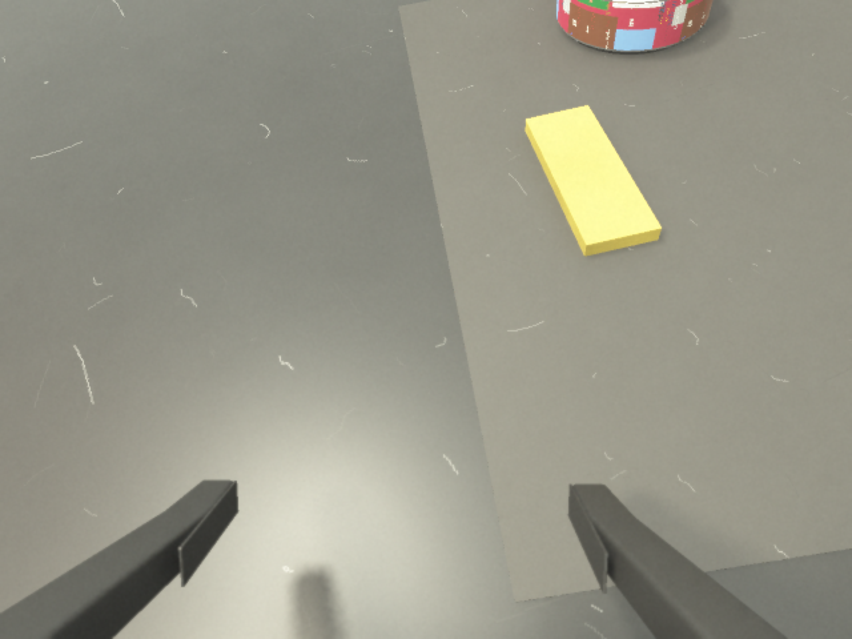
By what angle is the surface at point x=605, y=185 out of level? approximately 0 degrees
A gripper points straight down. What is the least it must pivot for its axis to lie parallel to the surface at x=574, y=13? approximately 0 degrees
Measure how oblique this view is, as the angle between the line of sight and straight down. approximately 35 degrees
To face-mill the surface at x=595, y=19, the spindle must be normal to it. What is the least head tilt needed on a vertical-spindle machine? approximately 90 degrees
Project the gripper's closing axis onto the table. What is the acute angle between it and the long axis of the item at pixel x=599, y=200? approximately 78 degrees
